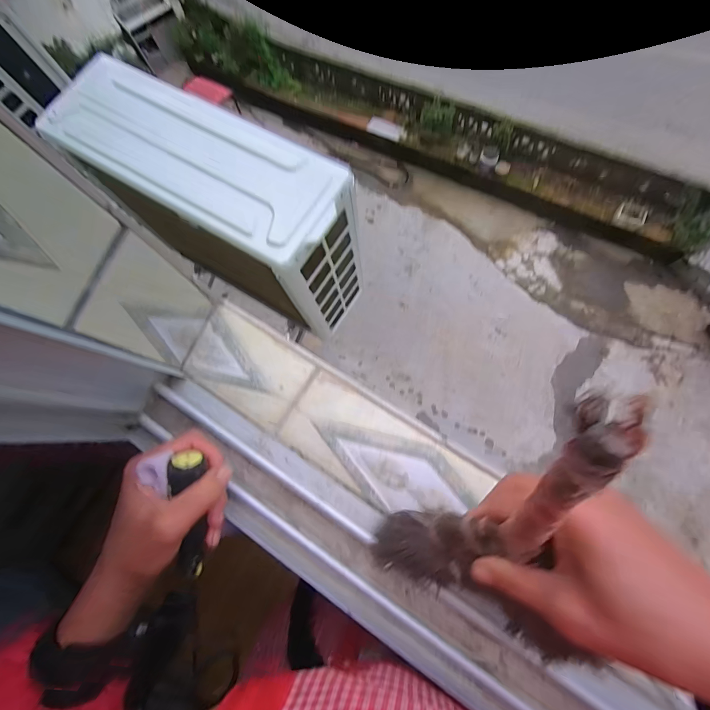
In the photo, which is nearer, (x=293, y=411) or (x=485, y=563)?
(x=485, y=563)

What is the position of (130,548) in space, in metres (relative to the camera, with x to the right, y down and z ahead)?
(-0.160, 0.138, 0.234)

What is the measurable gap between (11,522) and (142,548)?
132.8cm

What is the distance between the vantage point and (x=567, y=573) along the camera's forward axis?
0.561 feet

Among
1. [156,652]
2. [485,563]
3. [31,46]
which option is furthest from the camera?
[31,46]

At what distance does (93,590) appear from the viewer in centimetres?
23.4

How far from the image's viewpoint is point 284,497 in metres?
0.311

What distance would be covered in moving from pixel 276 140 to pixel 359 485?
0.745 metres

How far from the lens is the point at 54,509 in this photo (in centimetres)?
114.9

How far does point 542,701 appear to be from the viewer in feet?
0.854

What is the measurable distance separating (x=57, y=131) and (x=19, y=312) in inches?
37.69

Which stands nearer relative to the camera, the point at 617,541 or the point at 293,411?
the point at 617,541

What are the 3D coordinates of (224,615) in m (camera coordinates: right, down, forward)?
(-0.130, 0.260, 0.327)

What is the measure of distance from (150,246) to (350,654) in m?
0.427

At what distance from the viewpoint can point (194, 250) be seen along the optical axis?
1.242 metres

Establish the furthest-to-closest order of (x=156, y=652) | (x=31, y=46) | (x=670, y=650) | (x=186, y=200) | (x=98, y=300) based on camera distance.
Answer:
(x=31, y=46) → (x=186, y=200) → (x=156, y=652) → (x=98, y=300) → (x=670, y=650)

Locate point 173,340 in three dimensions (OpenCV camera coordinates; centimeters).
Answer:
(-18.2, -1.5, 32.9)

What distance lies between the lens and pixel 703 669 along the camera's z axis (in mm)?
135

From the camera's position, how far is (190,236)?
118.7cm

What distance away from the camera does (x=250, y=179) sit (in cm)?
69.9

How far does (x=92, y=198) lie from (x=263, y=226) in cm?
48.1

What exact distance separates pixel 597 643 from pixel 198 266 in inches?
56.61

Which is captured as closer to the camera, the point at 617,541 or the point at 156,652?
the point at 617,541
